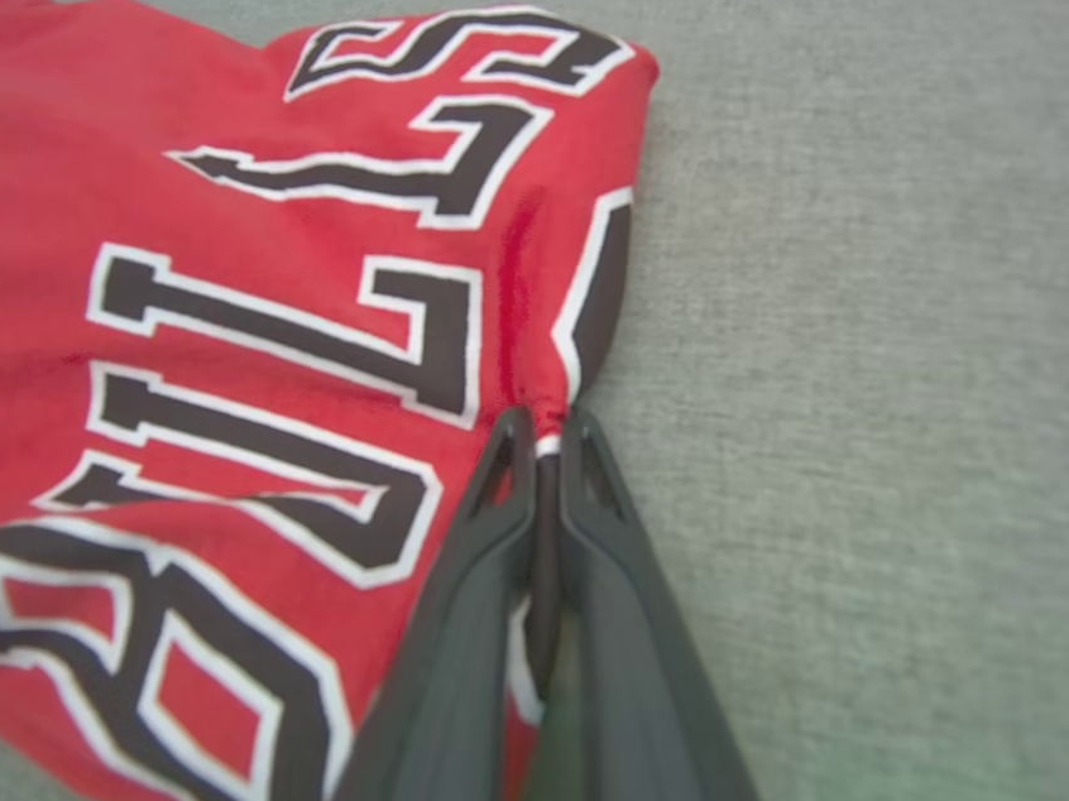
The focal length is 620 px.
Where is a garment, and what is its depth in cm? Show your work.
Pixel: (336, 198)
Opposite edges: (5, 735), (260, 48)
Size in the image = sqrt((260 - 5)^2 + (735 - 48)^2) = 733 px
Real size: about 13.1 cm
Distance from the camera = focal length * real size / size in the image = 620 * 13.1 / 733 = 11.1 cm
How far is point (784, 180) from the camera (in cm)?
11.9
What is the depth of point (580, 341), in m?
0.093
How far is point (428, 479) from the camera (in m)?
0.089
